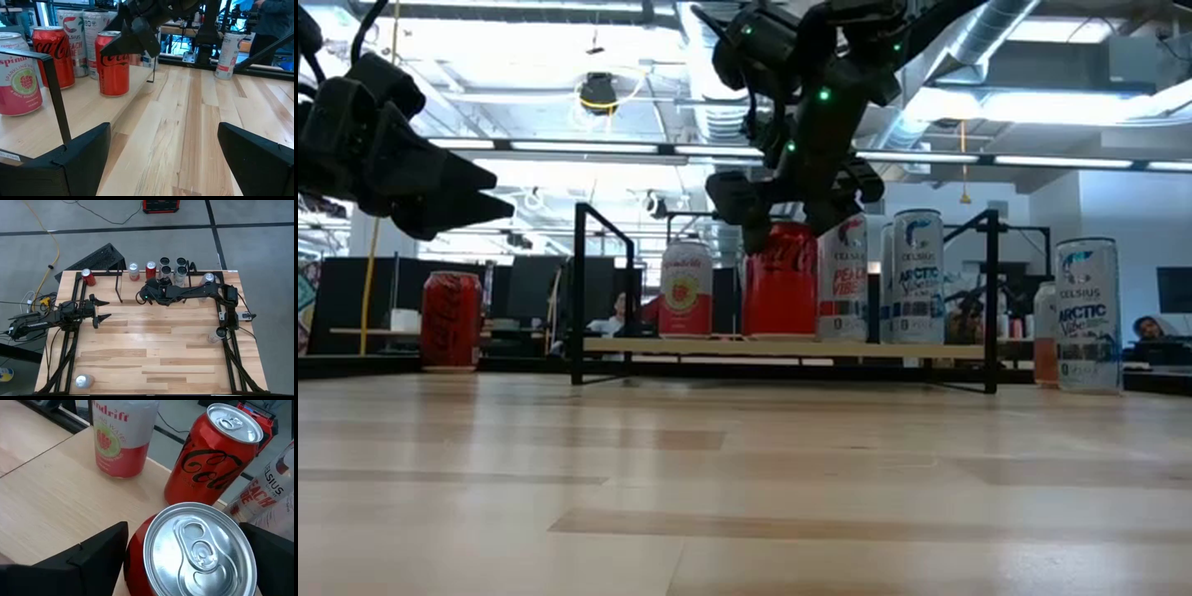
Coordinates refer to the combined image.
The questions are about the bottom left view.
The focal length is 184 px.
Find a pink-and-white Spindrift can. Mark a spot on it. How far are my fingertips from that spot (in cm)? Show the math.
Where the fingertips would meet: at (184, 530), depth ≈ 10.9 cm
Pink-and-white Spindrift can: at (121, 430), depth ≈ 17.6 cm
Forward = object depth - fingertip depth = 17.6 - 10.9 = 6.7 cm
Right of the fingertips ≈ -5.4 cm
Down from the fingertips ≈ -8.4 cm
Total distance = √(forward² + right² + down²) = √(6.7² + (-5.4)² + (-8.4)²) = 12.0 cm
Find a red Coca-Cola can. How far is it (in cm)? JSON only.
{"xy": [215, 457], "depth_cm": 15.3}
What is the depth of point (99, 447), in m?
0.204
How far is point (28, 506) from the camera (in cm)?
19.2
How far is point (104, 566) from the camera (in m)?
0.074
